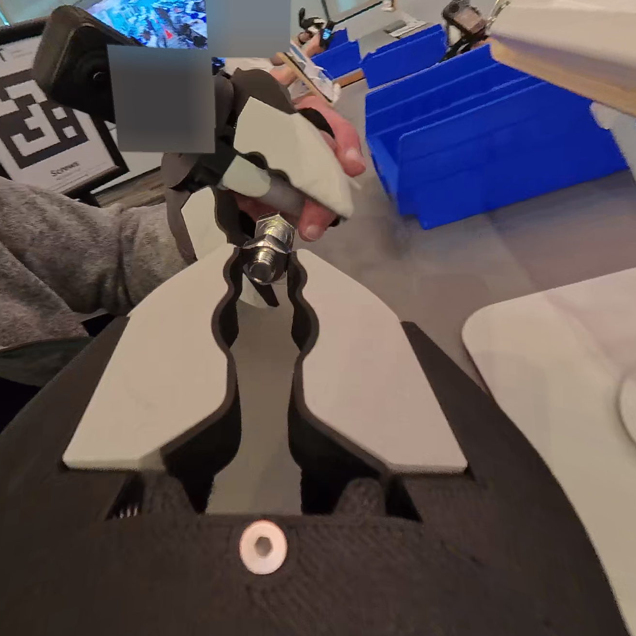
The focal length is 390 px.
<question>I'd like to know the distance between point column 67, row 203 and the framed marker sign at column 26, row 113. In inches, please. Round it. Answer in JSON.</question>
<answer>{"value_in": 17}</answer>
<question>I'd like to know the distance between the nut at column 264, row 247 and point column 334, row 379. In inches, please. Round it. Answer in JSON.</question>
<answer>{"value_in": 3}</answer>
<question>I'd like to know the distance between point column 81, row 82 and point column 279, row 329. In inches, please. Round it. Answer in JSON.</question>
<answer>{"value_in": 9}</answer>
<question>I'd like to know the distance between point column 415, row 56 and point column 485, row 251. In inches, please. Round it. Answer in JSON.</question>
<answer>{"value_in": 55}</answer>
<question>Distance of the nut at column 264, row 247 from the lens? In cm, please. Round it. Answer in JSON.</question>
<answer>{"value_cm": 13}</answer>
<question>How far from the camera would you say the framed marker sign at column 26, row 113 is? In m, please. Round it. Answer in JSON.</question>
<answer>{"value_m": 0.62}</answer>
